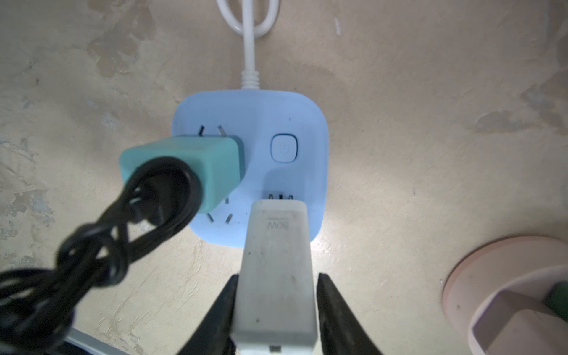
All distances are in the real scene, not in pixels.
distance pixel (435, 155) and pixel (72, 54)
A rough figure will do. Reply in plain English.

Looks like 27 cm.

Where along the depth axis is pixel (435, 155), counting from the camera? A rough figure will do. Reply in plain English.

Its depth is about 14 cm.

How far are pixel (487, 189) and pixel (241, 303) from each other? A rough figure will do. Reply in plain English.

About 18 cm, straight-line.

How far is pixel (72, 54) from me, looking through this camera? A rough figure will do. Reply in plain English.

I'd say 15 cm.

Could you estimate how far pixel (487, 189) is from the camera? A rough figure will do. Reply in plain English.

Maybe 14 cm.

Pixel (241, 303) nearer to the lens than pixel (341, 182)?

yes

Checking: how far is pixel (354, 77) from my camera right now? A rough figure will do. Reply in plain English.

13 cm, roughly.

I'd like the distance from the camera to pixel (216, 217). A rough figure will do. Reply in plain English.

That's 13 cm.

